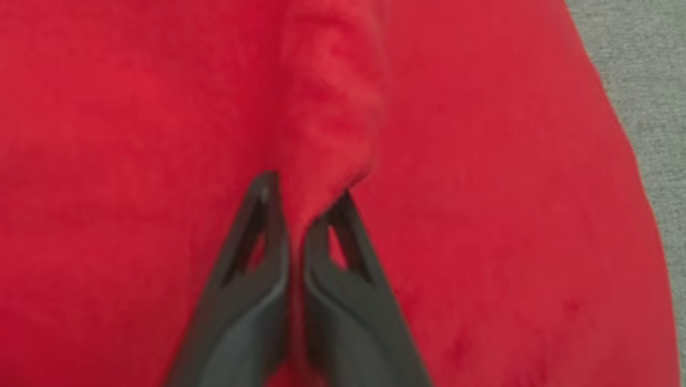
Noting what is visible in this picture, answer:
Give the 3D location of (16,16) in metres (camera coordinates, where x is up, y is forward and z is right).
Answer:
(0.037, 0.124, -0.069)

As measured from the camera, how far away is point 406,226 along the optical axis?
0.458 ft

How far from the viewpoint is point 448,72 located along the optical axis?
153 millimetres

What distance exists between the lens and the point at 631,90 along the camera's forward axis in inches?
7.28

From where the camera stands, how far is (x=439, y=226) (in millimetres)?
142

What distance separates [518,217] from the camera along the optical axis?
149 millimetres

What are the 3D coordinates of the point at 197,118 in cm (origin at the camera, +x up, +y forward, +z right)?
(1.5, 12.4, -2.9)

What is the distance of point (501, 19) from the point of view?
161mm

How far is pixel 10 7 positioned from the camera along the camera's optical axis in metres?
0.124

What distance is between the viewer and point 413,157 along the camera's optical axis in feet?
0.475

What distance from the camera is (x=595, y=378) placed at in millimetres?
150

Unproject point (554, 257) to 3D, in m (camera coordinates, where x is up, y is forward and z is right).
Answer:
(-0.014, 0.150, 0.047)

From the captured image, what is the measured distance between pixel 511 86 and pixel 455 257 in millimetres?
45
